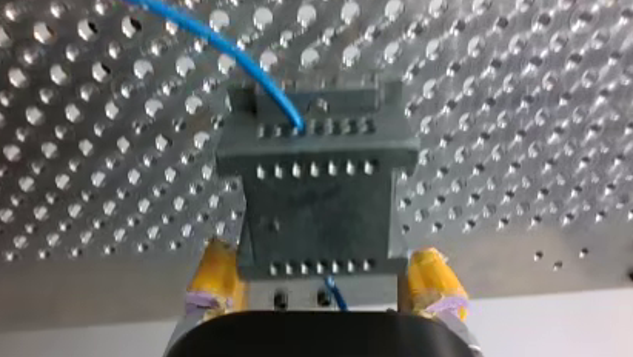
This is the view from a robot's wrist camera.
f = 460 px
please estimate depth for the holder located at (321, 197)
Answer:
Its depth is about 10.0 cm.
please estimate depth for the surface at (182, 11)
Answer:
Its depth is about 21.3 cm.
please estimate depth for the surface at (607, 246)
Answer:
Its depth is about 29.7 cm.
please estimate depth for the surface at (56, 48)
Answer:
Its depth is about 21.9 cm.
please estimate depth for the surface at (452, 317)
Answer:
Its depth is about 10.9 cm.
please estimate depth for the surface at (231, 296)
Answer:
Its depth is about 11.6 cm.
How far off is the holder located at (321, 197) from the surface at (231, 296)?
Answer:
Around 3.8 cm, point to point.
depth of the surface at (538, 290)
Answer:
Estimated at 31.6 cm.
